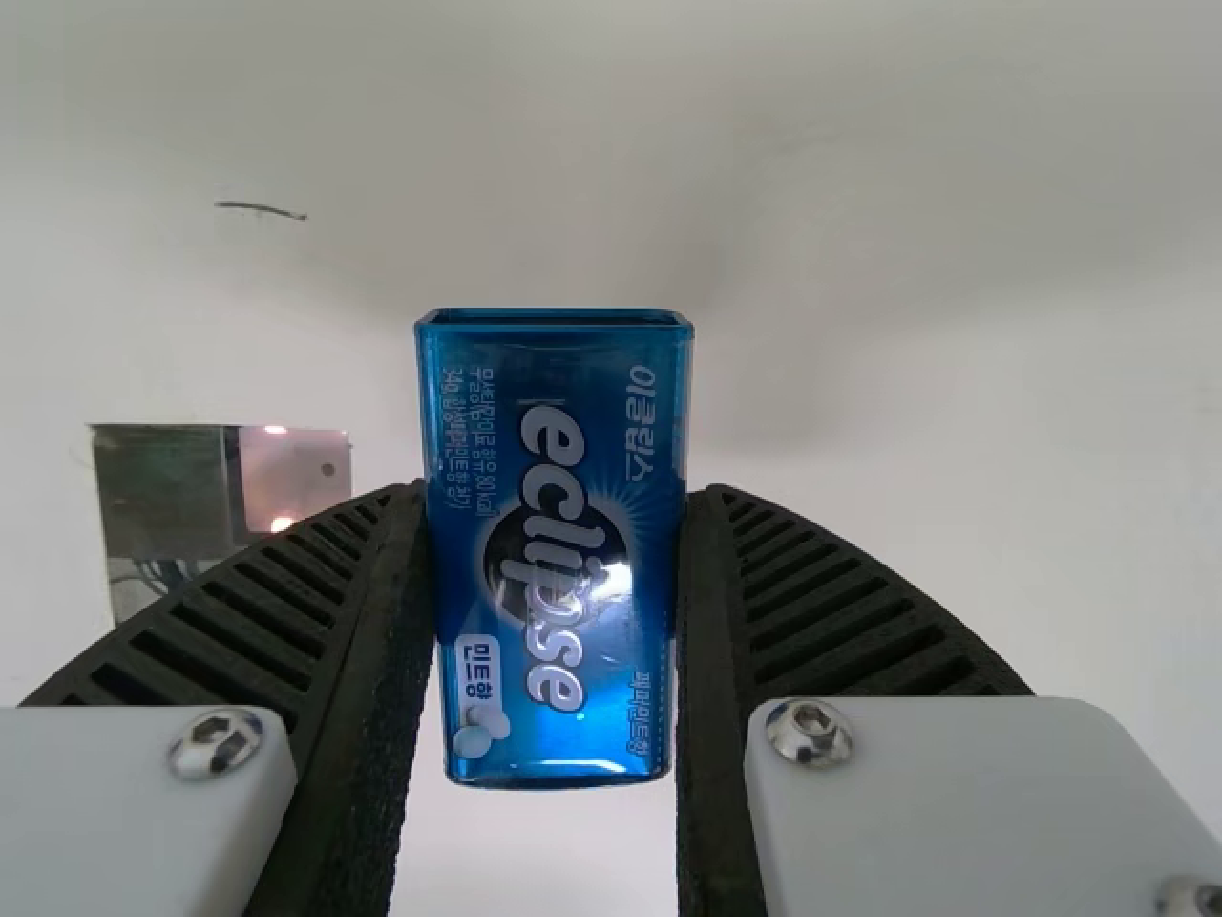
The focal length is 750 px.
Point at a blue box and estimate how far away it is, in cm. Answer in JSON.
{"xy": [554, 409], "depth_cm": 10.4}
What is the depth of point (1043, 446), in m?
0.198
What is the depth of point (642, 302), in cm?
19.3
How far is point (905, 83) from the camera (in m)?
0.181
